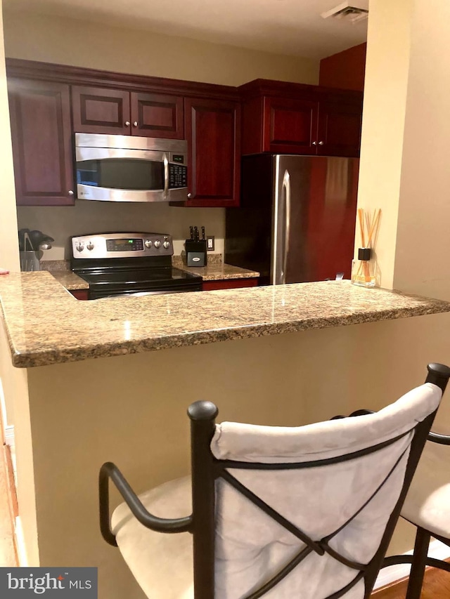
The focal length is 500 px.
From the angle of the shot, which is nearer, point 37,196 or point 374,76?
point 374,76

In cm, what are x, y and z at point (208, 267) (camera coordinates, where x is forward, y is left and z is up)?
(367, 12, 24)

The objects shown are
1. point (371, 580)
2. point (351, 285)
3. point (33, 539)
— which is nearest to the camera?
point (371, 580)

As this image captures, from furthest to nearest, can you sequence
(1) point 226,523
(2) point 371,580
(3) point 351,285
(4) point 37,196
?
(4) point 37,196 > (3) point 351,285 > (2) point 371,580 > (1) point 226,523

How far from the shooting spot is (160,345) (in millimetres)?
1044

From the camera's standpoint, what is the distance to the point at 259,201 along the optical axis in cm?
332

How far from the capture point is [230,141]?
346cm

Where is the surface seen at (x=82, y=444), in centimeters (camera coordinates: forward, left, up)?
(123, 35, -36)

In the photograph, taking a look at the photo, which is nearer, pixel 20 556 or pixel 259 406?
pixel 259 406

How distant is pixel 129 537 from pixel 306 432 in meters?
0.53

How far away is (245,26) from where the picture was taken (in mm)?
3256

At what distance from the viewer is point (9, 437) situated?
104 inches

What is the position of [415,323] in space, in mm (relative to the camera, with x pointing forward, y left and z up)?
(1677, -640, -80)

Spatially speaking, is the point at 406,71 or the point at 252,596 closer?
the point at 252,596

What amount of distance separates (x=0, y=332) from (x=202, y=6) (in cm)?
223

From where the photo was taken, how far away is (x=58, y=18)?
312 cm

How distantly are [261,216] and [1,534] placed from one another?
229 centimetres

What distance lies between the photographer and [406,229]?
1567mm

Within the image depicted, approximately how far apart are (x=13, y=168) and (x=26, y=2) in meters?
1.02

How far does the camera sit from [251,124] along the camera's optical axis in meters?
3.37

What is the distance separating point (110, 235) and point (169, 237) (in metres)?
0.43

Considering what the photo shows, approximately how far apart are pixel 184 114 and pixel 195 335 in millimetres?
2564

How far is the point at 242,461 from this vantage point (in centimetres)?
73
